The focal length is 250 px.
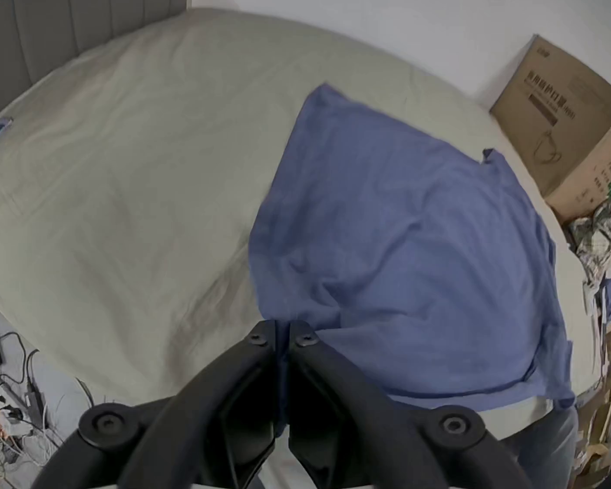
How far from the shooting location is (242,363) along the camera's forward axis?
0.08 meters

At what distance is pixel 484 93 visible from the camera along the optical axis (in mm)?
818

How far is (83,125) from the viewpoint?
0.759ft

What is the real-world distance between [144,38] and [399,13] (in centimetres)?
92.3

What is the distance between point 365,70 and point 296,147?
453 mm

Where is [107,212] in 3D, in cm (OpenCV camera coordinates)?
(-20.2, -2.8, 19.7)

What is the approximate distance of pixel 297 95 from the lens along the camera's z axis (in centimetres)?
37.6

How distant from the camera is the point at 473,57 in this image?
0.69 m

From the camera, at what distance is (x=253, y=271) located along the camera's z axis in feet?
0.71

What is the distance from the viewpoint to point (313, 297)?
217 mm

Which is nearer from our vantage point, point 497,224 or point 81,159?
point 81,159

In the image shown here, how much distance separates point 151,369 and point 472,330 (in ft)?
1.10

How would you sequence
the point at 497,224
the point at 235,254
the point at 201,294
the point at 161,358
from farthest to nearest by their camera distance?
the point at 497,224, the point at 235,254, the point at 201,294, the point at 161,358

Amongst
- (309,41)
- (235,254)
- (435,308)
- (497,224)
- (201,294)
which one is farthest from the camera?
(309,41)

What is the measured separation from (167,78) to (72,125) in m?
0.19

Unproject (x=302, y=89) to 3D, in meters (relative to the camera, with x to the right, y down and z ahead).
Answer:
(-0.002, -0.283, 0.392)

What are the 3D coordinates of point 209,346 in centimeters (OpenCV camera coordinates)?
(-7.4, 8.2, 17.6)

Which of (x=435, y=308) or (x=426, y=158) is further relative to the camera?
(x=426, y=158)

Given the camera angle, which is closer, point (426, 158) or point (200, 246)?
point (200, 246)

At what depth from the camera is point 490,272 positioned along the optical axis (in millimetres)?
300

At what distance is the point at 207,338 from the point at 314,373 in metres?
0.13

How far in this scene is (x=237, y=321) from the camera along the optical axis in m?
0.19

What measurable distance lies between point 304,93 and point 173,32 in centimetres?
49.1
